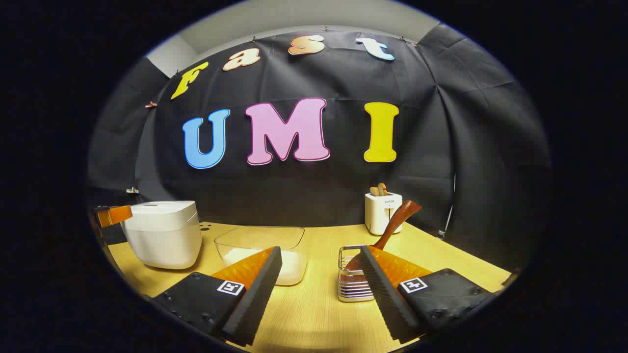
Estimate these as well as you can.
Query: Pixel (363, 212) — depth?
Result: around 28.1 inches
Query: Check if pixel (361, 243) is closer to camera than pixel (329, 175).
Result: yes
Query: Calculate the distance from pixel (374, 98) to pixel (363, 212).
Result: around 23.9 inches
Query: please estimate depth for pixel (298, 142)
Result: around 25.0 inches
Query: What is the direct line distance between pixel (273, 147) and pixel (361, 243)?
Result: around 22.0 inches
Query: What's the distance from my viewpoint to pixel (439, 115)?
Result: around 21.3 inches
